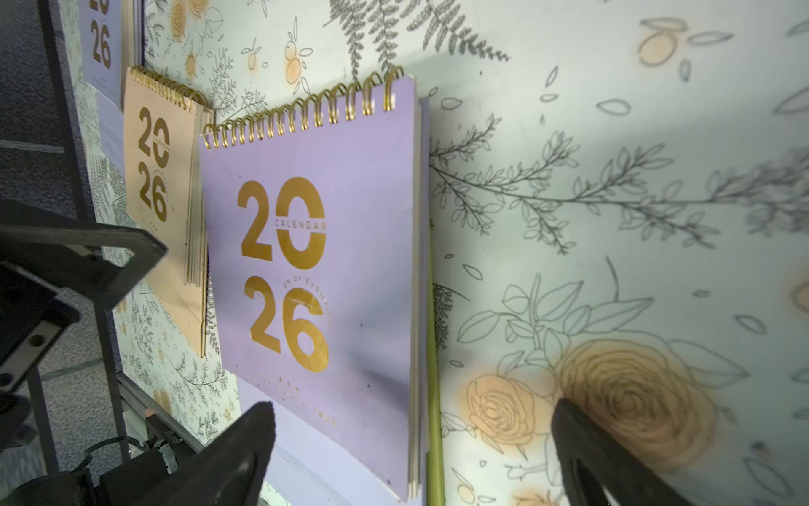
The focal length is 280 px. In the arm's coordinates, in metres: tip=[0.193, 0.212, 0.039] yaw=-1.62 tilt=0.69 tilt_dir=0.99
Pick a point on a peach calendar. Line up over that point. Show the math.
Peach calendar: at (162, 197)
Spot straight below the gripper: (426, 400)
Error right in the picture ≈ -0.267 m
Error up in the picture ≈ 0.074 m
Picture right, in the arm's axes = (cos(yaw), sin(yaw)) = (cos(-1.62), sin(-1.62)) = (-0.049, -0.999)
Picture up, in the arm's axes = (-sin(yaw), cos(yaw)) = (0.999, -0.049)
Move = error right × picture right + error up × picture up = -0.267 × (-0.049, -0.999) + 0.074 × (0.999, -0.049) = (0.087, 0.263) m
Goal = tip + move = (0.193, 0.212) + (0.087, 0.263) = (0.280, 0.475) m
Length of the move = √(0.087² + 0.263²) = 0.277 m
Lined up already (within 0.02 m)? 0.277 ≥ 0.02, so no
